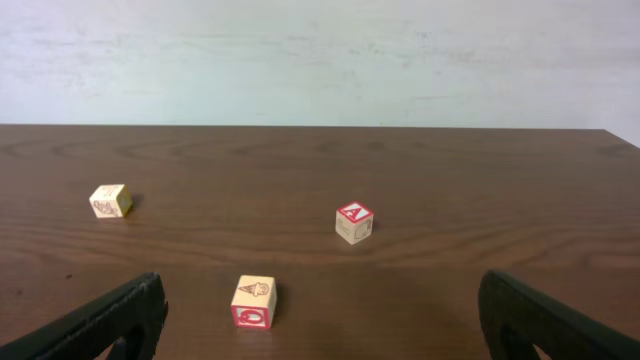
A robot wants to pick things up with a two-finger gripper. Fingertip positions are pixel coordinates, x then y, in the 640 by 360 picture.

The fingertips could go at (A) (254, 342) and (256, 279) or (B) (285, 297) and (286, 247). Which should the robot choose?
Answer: A

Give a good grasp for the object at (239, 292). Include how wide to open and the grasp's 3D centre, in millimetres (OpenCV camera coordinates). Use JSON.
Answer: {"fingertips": [[226, 303], [287, 312]], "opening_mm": 54, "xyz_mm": [-51, 110, 276]}

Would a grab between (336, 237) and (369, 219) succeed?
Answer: Yes

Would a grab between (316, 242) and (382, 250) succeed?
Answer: No

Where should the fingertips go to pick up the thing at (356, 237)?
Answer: [[322, 225], [383, 236]]

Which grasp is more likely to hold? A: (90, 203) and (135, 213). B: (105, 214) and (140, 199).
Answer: A

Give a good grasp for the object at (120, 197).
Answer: [[85, 215], [141, 197]]

